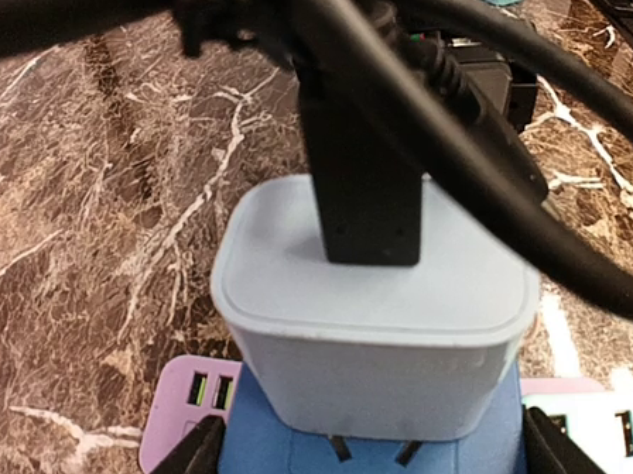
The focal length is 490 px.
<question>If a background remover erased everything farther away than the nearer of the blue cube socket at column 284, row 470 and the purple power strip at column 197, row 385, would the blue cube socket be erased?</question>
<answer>No</answer>
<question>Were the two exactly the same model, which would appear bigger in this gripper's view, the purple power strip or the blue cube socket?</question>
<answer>The blue cube socket</answer>
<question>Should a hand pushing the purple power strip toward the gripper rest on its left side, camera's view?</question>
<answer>Yes</answer>
